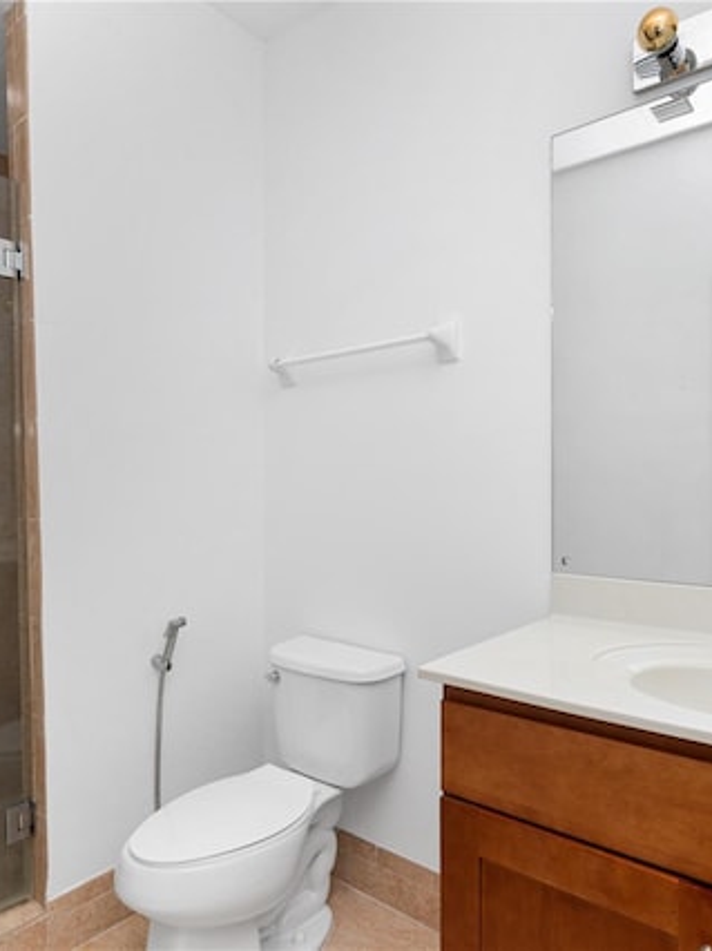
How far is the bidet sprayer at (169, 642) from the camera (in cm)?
186.0
